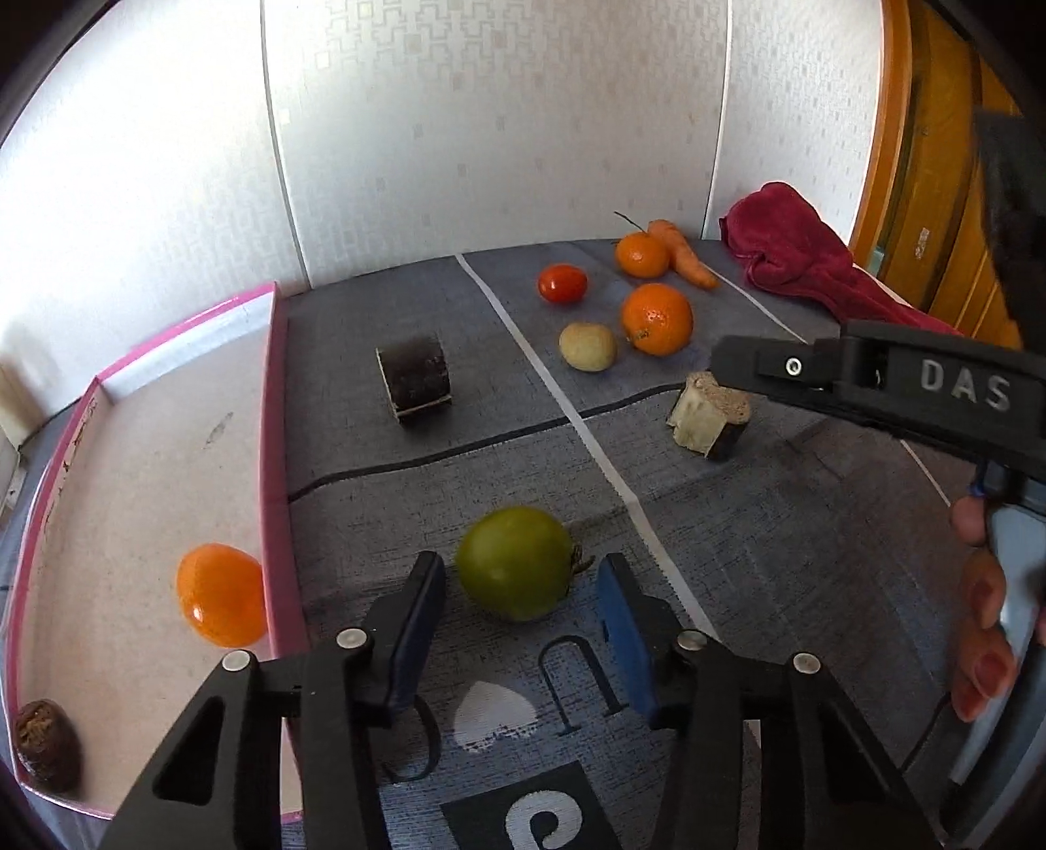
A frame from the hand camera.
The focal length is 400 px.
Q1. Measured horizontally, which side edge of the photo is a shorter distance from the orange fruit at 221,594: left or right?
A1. left

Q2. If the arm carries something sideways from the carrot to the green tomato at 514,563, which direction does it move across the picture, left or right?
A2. left

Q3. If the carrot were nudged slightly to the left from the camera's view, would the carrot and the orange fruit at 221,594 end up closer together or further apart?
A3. closer together

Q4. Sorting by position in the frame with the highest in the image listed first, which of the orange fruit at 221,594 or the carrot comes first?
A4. the carrot

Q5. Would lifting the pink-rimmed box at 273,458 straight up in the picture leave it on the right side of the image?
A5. no

